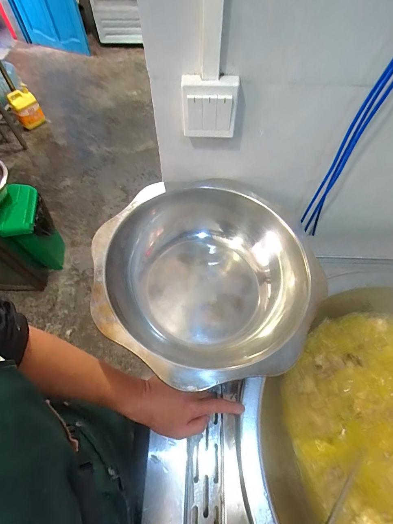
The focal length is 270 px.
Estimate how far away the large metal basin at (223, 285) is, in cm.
49.3
